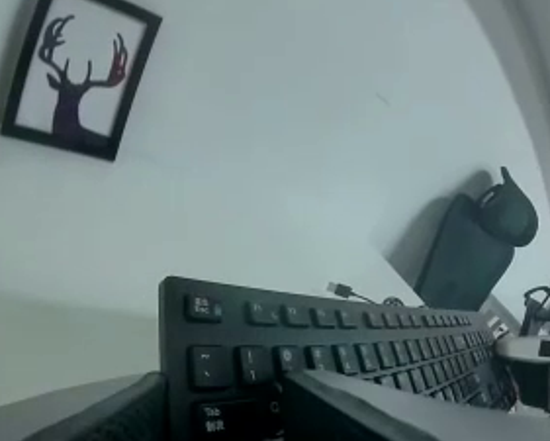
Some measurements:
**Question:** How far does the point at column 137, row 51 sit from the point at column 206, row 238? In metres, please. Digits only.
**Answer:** 0.255

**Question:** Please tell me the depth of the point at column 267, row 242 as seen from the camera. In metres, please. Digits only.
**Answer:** 0.417

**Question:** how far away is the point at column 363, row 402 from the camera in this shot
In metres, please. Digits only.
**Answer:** 0.082

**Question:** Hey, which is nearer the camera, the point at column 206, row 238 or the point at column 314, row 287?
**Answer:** point at column 206, row 238

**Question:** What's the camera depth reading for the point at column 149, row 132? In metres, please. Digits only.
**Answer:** 0.398

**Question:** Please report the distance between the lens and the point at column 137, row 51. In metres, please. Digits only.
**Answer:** 0.321

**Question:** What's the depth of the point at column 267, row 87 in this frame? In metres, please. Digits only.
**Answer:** 0.441

